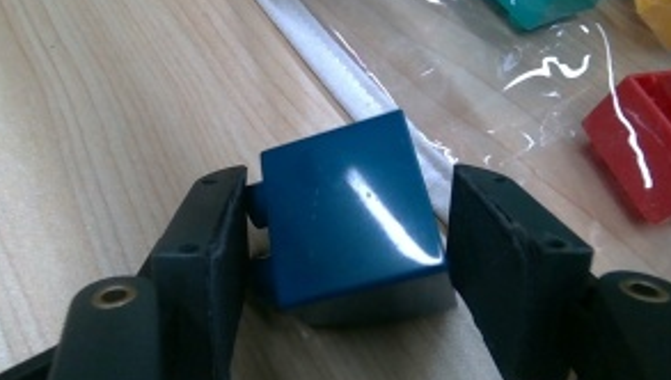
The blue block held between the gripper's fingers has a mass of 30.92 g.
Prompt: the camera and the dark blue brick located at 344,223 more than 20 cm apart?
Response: nope

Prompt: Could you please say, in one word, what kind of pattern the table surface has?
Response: Woodgrain

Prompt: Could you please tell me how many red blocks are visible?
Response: One red block

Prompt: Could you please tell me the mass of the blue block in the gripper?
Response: 30.92 g

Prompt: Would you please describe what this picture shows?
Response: A black two-fingered gripper holds a glossy dark blue block over a light wooden surface, with clear plastic and other colourful blocks nearby.

